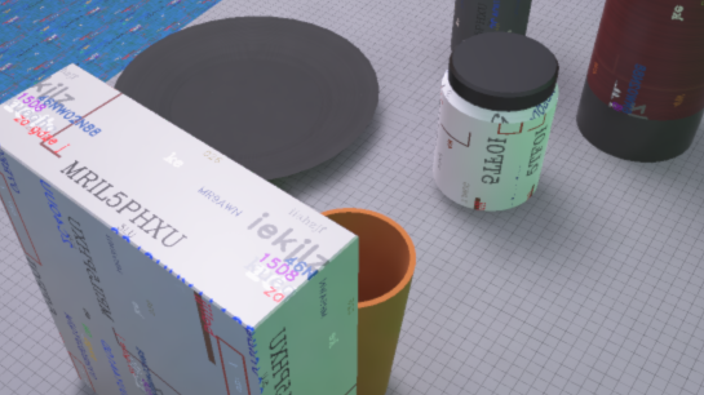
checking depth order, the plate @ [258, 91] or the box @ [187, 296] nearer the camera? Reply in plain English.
The box is closer to the camera.

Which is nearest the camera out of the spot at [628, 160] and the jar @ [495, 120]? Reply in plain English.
The closer one is the jar @ [495, 120].

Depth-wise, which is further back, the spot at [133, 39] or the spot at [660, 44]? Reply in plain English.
Looks like the spot at [133, 39].

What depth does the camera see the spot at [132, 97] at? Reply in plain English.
It's roughly 655 millimeters from the lens.

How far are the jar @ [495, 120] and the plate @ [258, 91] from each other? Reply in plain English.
Somewhere around 230 millimeters.

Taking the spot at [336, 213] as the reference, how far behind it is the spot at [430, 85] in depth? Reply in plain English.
261 millimeters.

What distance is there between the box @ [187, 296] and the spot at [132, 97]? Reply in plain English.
I'd say 400 millimeters.

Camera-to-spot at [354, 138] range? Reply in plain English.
Around 613 millimeters.

